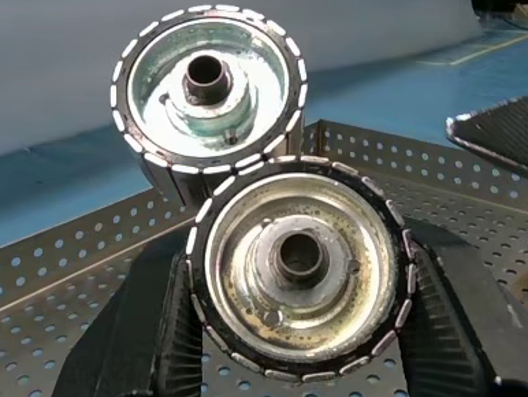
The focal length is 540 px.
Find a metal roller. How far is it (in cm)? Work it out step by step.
Position in the image: (208, 92)
Endpoints: (127, 139), (297, 48)
Span in pixels = sqrt((297 - 127)^2 + (139 - 48)^2) = 193 px
Physical span ≈ 3.5 cm
Distance from the camera = focal length * physical span / span in pixels = 540 * 3.5 / 193 = 9.8 cm
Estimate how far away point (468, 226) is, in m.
0.386
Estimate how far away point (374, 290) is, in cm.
8.0
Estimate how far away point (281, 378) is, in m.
0.080
